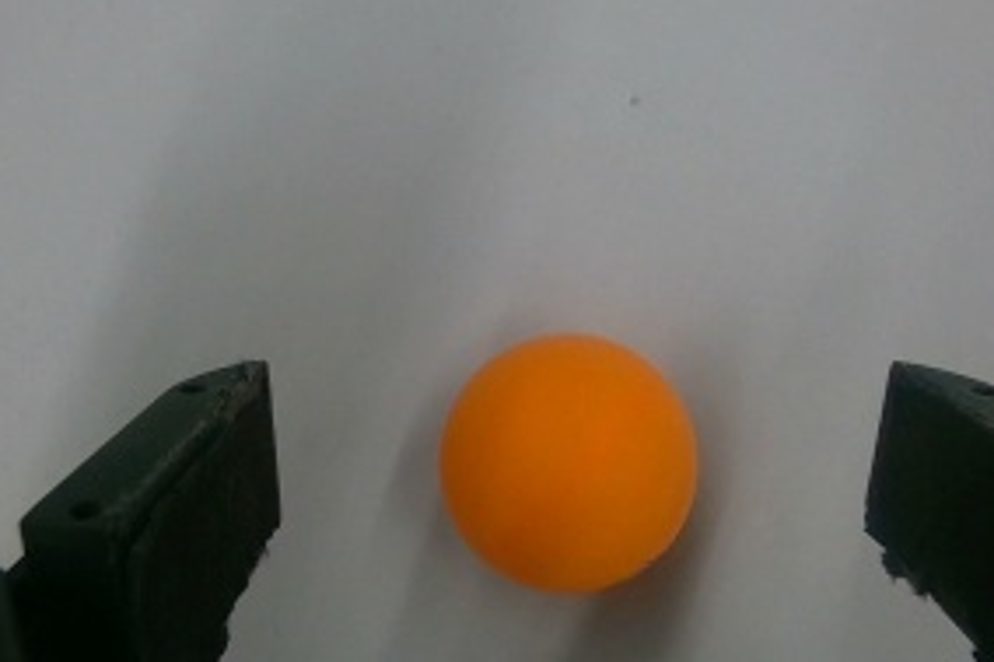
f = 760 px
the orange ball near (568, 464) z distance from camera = 0.114 m
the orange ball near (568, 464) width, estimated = 0.042 m
